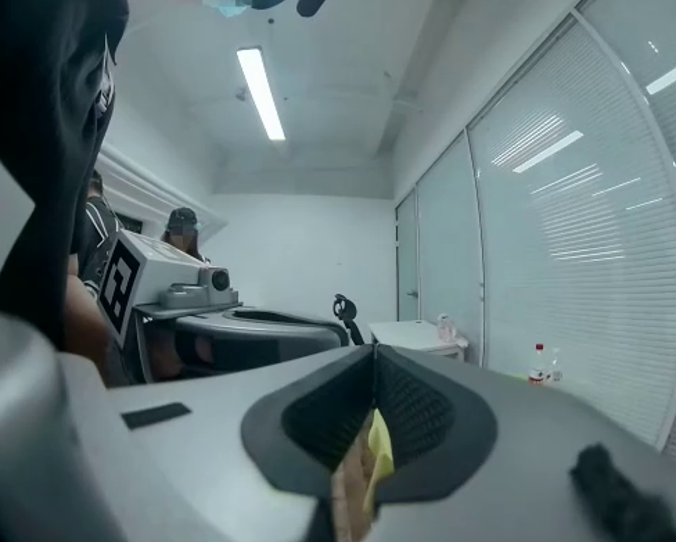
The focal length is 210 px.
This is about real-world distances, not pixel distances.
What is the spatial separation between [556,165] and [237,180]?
400.1 cm

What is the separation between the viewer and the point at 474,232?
4.136ft

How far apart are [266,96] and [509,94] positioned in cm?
198.4

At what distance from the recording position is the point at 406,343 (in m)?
1.463

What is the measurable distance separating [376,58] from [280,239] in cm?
274.5

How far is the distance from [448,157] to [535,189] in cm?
103.1

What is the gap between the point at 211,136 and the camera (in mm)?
2782

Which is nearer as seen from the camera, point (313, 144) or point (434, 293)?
point (434, 293)

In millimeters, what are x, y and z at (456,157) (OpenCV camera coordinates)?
(977, -945, 1404)

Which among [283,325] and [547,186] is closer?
[283,325]

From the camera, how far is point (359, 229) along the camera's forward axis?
127.65 inches

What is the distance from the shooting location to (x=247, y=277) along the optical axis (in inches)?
126.69

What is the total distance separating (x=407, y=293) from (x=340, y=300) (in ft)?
4.353

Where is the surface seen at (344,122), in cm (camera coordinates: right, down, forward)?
(2.8, -217.3, 263.0)

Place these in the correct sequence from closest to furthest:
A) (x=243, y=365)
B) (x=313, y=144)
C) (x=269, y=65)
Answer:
(x=243, y=365) → (x=269, y=65) → (x=313, y=144)

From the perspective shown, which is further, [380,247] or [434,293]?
[380,247]

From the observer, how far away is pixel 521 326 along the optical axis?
0.873 meters

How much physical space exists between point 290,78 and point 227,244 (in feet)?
8.357

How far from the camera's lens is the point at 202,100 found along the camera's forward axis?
2039mm

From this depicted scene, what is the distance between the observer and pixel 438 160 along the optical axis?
1711 mm

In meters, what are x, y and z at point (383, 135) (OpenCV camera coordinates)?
(0.632, -2.048, 2.696)

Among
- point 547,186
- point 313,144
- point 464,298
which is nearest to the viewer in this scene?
point 547,186

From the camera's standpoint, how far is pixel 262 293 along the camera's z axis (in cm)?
320.7
